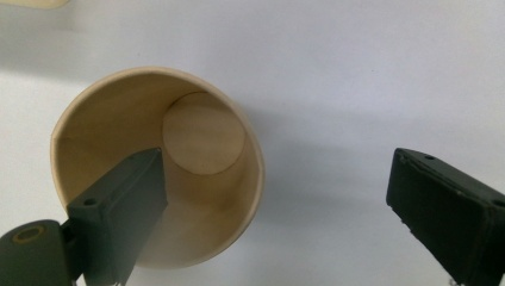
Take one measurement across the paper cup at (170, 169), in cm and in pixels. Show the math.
Actual size ≈ 7.1 cm
Opposite edges: (75, 99), (246, 225)
Size in pixels = √((246 - 75)² + (225 - 99)²) = 212 px
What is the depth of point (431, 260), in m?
0.18
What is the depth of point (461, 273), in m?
0.07
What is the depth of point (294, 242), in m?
0.18
